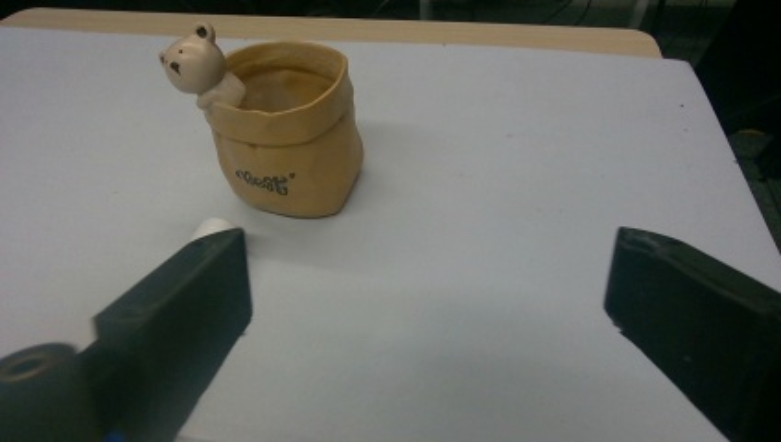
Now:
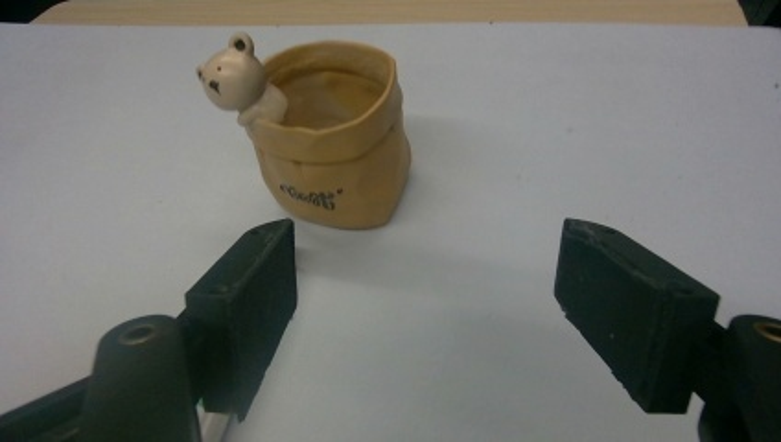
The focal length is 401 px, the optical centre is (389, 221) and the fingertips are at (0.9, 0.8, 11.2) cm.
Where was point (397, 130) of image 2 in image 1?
[347, 121]
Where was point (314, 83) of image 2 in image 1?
[273, 81]
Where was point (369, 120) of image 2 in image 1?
[320, 104]
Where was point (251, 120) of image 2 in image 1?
[209, 103]
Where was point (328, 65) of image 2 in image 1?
[287, 63]
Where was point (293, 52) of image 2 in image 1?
[254, 49]
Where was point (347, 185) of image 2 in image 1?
[299, 169]
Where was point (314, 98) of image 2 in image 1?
[272, 95]
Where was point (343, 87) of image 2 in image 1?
[300, 86]
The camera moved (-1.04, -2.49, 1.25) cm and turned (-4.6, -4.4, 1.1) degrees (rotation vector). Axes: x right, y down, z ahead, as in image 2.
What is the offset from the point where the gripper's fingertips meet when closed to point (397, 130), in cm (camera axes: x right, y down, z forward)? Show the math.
Match in image 1: (347, 121)
Lens distortion: small
Without the rotation = (347, 121) rotated by (4.6, 4.4, -1.1) degrees = (375, 87)
Shift in y = 87 - 130 = -43 px
Pixels from centre = 87 - 221 = -134 px
Depth = (focal length · move down - pixels from centre · move ahead) / shift = (401 · (-2.49) - (-134) · 1.25) / (-43) = (-998.49 - (-167.5)) / (-43) = -830.99 / (-43) = 19.3 cm
Right of the camera = (x - centre x) · depth / focal length = (397 - 389) · 19.3 / 401 = 0.4 cm
Down from the camera = (y - centre y) · depth / focal length = (130 - 221) · 19.3 / 401 = -4.4 cm
From the fingertips = (right, down, depth) - fingertips = (0.4, -4.4, 19.3) - (0.9, 0.8, 11.2) = (-0.5, -5.2, 8.1) cm
Is that point where the fingertips would close? no
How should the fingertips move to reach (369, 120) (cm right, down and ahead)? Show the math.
Match in image 1: (320, 104)
Lens distortion: small
Without the rotation = (320, 104) rotated by (4.6, 4.4, -1.1) degrees = (347, 71)
Shift in y = 71 - 120 = -49 px
Pixels from centre = 71 - 221 = -150 px
Depth = (focal length · move down - pixels from centre · move ahead) / shift = (401 · (-2.49) - (-150) · 1.25) / (-49) = (-998.49 - (-187.5)) / (-49) = -810.99 / (-49) = 16.6 cm
Right of the camera = (x - centre x) · depth / focal length = (369 - 389) · 16.6 / 401 = -0.8 cm
Down from the camera = (y - centre y) · depth / focal length = (120 - 221) · 16.6 / 401 = -4.2 cm
From the fingertips = (right, down, depth) - fingertips = (-0.8, -4.2, 16.6) - (0.9, 0.8, 11.2) = (-1.7, -5.0, 5.4) cm
Is that point where the fingertips would close? no
